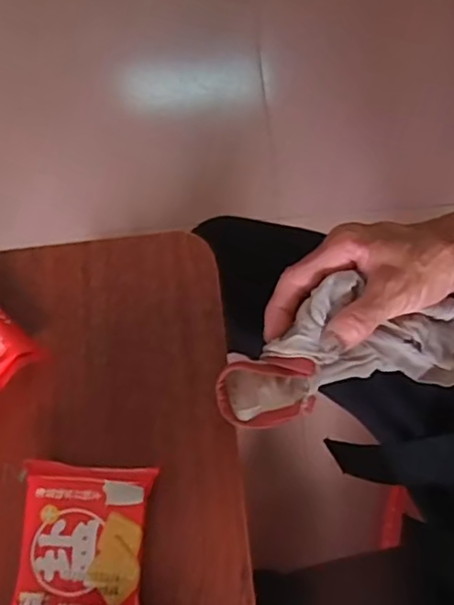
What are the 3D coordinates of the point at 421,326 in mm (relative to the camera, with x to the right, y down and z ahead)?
(119, 14, 365)

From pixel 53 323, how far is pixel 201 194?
1.933m

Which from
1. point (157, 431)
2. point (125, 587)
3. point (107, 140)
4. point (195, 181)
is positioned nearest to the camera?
point (125, 587)

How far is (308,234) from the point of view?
1.539ft

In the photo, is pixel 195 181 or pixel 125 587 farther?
pixel 195 181

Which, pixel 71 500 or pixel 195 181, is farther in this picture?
pixel 195 181

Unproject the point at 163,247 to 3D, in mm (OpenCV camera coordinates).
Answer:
(-43, -38, 403)

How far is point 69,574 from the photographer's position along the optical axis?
34.4 centimetres

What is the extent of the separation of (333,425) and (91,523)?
0.238 meters

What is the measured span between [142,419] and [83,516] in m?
0.066

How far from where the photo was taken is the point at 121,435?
0.381 m

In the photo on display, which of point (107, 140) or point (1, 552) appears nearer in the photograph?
point (1, 552)

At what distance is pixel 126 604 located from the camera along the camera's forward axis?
343 millimetres

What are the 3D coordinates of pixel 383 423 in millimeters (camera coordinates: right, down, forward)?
(116, 89, 445)

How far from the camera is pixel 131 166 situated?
209.6 centimetres

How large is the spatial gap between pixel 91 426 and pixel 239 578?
128mm

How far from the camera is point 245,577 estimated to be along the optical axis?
35.8 cm

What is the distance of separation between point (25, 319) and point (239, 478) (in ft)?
0.570

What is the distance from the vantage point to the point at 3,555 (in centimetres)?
36.9

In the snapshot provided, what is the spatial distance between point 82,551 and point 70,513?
2.2 centimetres

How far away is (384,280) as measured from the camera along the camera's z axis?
35.5 centimetres

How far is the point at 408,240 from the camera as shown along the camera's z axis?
1.183 ft

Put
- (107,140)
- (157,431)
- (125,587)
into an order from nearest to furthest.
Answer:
1. (125,587)
2. (157,431)
3. (107,140)
